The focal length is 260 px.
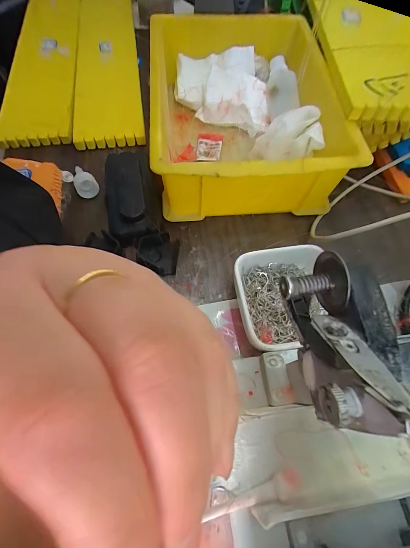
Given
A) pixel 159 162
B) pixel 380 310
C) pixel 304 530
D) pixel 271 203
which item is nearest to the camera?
pixel 380 310

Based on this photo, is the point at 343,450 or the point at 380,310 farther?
the point at 343,450

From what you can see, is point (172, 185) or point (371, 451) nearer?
point (371, 451)

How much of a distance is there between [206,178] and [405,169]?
238 millimetres

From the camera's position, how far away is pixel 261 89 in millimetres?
321

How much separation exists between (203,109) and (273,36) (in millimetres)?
123

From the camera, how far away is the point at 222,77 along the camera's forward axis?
1.038 ft

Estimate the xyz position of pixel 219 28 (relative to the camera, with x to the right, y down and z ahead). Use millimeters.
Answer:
(17, -298, 321)

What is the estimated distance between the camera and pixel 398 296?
9.37 inches

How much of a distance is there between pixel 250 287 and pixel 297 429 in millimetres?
108

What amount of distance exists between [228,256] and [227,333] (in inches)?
2.92

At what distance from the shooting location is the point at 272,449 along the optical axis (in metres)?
0.172

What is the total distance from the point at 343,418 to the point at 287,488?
11.5cm

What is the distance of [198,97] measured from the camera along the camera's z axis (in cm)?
33.0

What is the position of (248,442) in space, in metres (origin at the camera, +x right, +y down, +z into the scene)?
(0.028, 0.109, 0.172)

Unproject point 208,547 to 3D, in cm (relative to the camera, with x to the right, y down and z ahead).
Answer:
(0.2, 17.0, 16.5)

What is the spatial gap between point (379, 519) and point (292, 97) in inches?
14.75

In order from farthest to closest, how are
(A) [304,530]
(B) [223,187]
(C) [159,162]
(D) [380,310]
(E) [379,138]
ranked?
(E) [379,138] > (B) [223,187] > (C) [159,162] > (A) [304,530] > (D) [380,310]

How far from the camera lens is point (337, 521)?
6.49 inches

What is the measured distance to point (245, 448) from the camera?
0.559ft

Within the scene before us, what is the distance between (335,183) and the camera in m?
0.239

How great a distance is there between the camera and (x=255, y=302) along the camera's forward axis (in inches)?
8.75

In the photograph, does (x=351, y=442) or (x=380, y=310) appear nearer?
(x=380, y=310)
